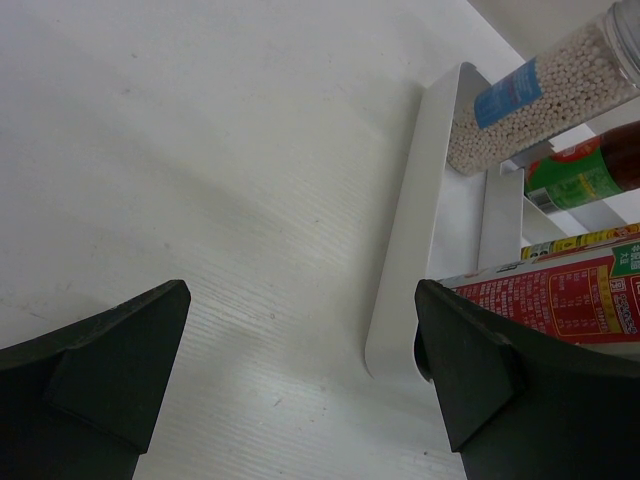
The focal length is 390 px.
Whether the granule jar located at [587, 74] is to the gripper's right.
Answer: yes
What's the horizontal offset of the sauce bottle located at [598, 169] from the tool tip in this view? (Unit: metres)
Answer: right by 0.234 metres
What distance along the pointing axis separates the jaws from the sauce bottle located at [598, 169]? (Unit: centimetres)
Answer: 16.2 centimetres
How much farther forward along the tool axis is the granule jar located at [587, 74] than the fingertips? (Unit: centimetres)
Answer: 15.7 centimetres
